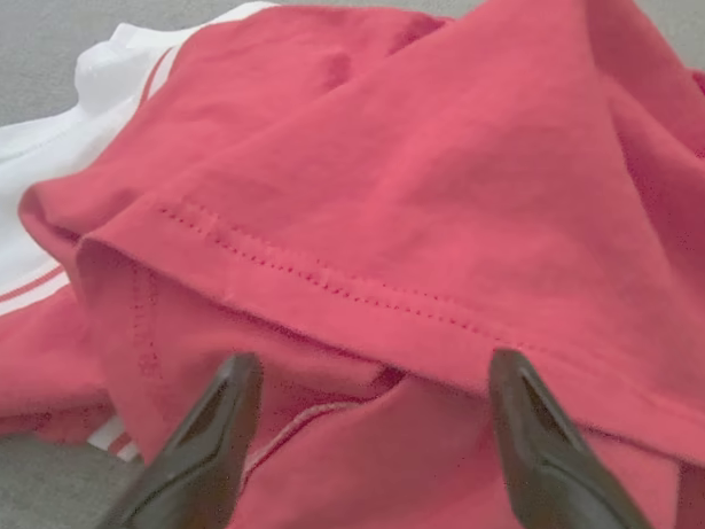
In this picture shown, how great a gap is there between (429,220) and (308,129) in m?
0.036

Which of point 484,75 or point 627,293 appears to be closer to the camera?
point 627,293

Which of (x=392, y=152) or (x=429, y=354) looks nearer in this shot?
(x=429, y=354)

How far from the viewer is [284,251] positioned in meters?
0.125

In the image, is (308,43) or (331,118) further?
(308,43)

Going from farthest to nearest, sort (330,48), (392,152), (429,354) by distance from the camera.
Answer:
(330,48), (392,152), (429,354)

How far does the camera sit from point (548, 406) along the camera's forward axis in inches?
3.45

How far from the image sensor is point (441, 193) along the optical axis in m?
0.126

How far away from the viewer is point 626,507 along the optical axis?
0.070 metres

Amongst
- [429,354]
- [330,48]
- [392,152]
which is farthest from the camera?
[330,48]

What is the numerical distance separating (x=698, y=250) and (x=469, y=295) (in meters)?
0.061

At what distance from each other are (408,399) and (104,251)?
7.4 centimetres

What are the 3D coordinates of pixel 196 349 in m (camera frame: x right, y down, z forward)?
(-0.034, 0.019, 0.123)

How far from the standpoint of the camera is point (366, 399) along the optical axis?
11.9 cm

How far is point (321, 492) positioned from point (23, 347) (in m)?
0.101

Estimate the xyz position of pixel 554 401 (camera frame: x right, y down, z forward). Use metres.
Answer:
(0.033, 0.022, 0.089)

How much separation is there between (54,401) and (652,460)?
148mm

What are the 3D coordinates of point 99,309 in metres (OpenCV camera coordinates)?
(-0.057, 0.010, 0.128)

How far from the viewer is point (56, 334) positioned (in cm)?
16.3

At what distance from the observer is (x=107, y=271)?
0.421 ft

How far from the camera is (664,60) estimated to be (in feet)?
0.485

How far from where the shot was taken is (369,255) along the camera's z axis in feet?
0.405

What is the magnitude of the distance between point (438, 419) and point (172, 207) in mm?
73
